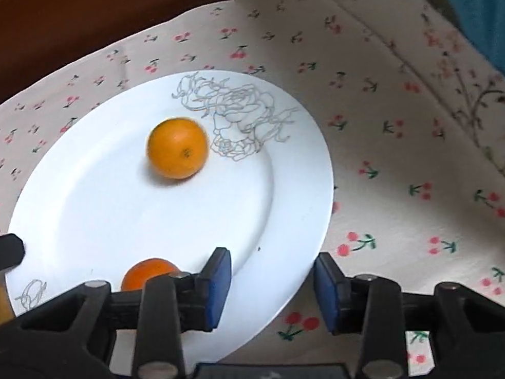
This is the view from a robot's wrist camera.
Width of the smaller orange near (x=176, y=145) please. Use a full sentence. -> The breadth of the smaller orange near (x=176, y=145) is about 3.4 cm.
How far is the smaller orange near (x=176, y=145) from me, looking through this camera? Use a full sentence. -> From the lens, the smaller orange near (x=176, y=145) is about 20.0 cm away.
